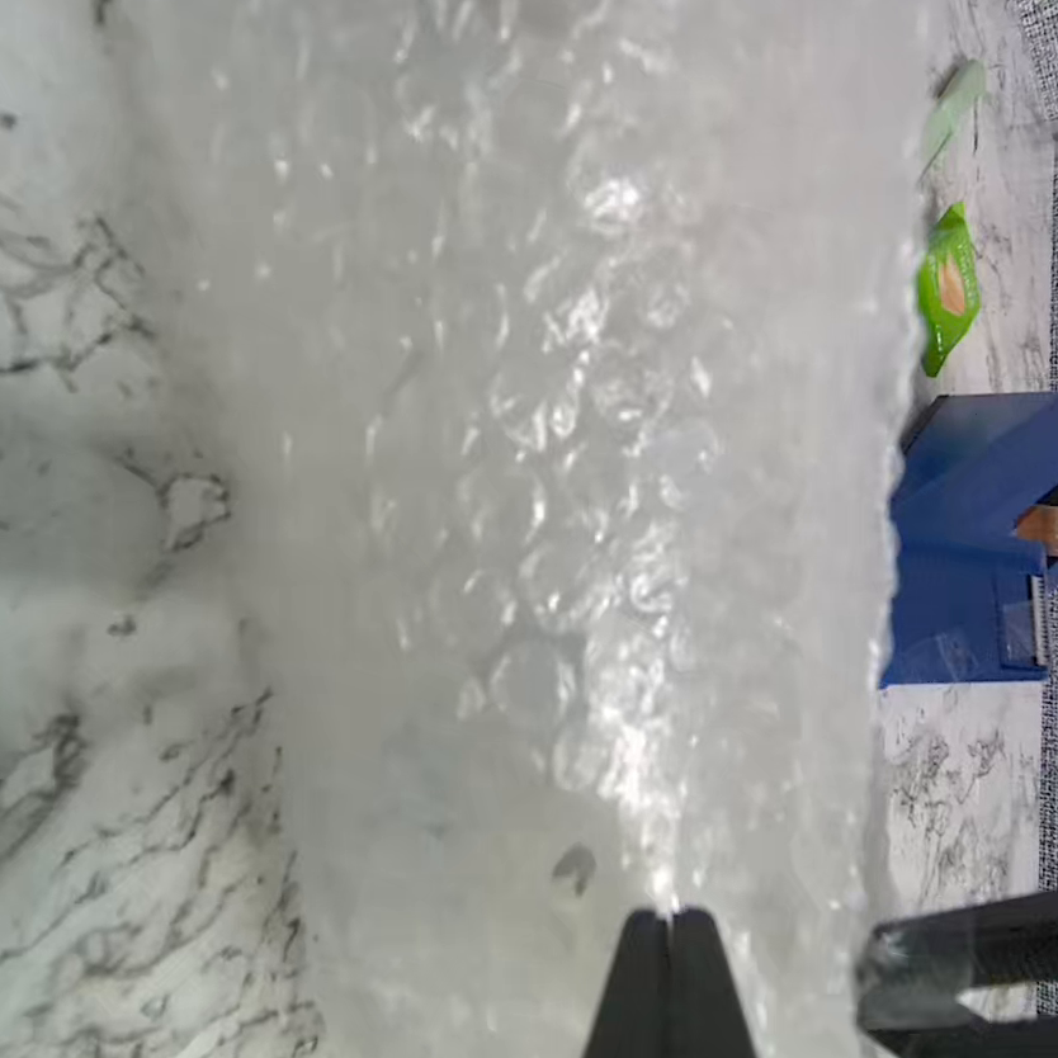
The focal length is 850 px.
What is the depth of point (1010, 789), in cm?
56.8
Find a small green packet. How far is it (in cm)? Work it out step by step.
Location: (949, 273)
Endpoints: (944, 213), (951, 349)
Span in pixels = sqrt((951 - 944)^2 + (349 - 213)^2) = 136 px
True span: about 6.1 cm
Distance from the camera = focal length * true span / span in pixels = 850 * 6.1 / 136 = 38.1 cm
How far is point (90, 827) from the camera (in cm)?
10.0
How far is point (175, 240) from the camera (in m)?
0.106
